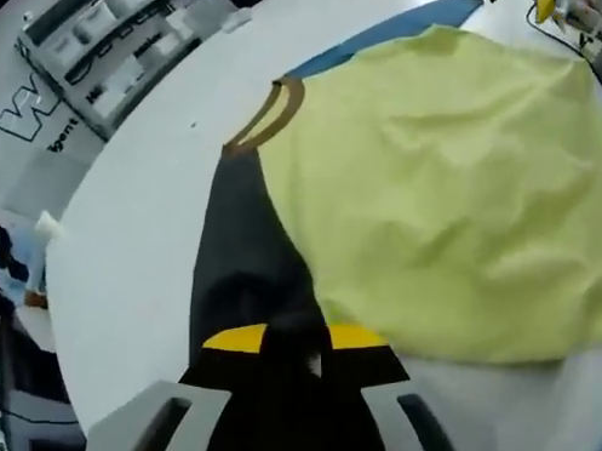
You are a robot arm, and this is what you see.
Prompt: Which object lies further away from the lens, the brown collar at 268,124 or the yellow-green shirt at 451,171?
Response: The brown collar

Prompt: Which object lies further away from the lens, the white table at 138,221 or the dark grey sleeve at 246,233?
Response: The white table

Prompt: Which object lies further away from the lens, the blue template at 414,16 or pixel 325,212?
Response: The blue template at 414,16

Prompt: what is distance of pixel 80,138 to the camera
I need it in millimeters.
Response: Approximately 1580mm

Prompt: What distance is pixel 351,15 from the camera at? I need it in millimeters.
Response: Approximately 372mm

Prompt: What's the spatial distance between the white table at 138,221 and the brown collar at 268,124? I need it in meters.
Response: Approximately 0.211m

